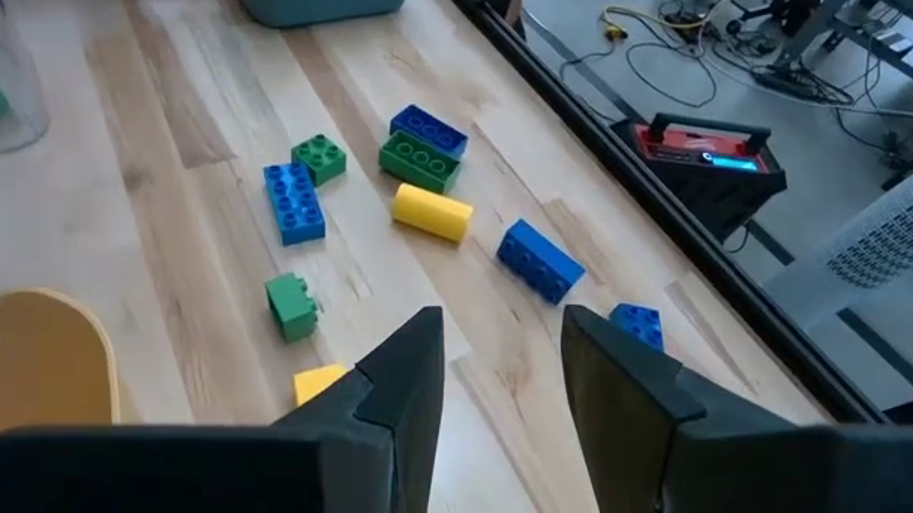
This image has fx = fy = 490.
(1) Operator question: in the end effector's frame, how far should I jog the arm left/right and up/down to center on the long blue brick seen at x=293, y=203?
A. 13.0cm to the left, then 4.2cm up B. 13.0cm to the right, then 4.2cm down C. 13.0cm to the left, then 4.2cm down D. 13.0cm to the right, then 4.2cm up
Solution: C. 13.0cm to the left, then 4.2cm down
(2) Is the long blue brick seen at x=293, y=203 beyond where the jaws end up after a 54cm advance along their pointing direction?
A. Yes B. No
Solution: B. No
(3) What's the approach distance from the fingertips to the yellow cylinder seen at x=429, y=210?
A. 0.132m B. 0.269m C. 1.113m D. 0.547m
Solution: B. 0.269m
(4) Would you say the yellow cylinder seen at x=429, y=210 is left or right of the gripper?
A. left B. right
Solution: A. left
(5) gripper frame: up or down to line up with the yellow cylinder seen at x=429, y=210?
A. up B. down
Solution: B. down
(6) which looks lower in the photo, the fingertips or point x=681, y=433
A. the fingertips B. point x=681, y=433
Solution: B. point x=681, y=433
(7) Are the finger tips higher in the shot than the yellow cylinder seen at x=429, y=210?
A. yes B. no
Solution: B. no
